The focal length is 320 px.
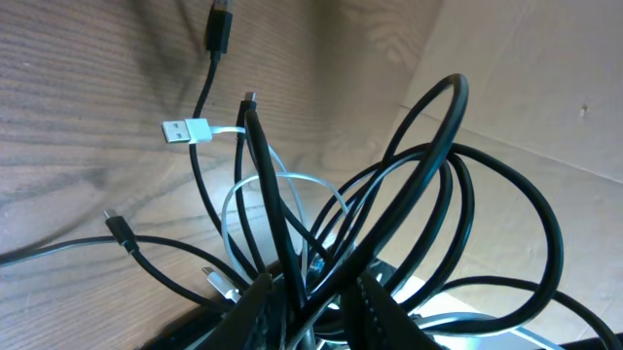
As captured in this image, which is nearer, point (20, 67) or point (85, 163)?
point (20, 67)

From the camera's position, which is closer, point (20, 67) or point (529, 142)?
point (20, 67)

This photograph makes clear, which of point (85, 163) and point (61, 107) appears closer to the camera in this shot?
point (61, 107)

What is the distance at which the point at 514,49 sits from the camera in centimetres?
70.4

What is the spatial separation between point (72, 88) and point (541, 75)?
0.835m

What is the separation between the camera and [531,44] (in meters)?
0.690

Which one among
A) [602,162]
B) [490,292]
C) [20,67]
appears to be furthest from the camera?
[490,292]

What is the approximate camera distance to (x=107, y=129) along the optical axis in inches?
7.48

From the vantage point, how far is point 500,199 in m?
0.753

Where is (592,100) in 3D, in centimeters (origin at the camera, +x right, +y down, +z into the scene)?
(58.2, -15.7, 65.3)

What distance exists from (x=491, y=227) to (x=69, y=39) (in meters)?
0.851

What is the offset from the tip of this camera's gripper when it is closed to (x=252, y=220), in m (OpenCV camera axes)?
(-0.076, 0.022, 0.301)

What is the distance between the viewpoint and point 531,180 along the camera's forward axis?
720 millimetres

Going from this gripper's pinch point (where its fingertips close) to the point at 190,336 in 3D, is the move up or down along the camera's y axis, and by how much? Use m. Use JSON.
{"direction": "down", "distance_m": 0.148}

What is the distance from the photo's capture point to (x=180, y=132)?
173 mm

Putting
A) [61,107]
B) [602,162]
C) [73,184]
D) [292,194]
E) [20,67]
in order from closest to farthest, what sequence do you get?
1. [20,67]
2. [61,107]
3. [73,184]
4. [292,194]
5. [602,162]

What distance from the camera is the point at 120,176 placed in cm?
21.1

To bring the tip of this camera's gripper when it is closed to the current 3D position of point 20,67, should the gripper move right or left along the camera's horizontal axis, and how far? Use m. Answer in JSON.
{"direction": "left", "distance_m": 0.133}

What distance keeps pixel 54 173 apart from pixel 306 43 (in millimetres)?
251

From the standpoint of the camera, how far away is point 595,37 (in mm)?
640

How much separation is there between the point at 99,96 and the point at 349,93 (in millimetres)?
370

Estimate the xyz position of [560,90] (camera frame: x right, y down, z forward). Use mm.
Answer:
(532, -183, 676)

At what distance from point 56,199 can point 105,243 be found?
0.053m

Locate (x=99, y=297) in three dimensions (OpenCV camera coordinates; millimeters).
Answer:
(-164, 94, 240)

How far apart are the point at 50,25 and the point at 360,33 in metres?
0.366

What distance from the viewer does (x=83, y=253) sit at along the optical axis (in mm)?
212

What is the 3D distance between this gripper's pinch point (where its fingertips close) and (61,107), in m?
0.164
